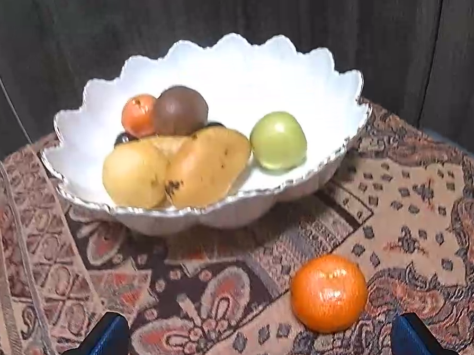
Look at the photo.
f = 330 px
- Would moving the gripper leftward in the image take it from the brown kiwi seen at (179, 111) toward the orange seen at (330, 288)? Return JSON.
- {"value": "no"}
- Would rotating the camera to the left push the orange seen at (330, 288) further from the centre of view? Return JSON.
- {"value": "yes"}
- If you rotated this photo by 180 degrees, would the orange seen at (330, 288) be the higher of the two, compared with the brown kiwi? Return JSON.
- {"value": "yes"}
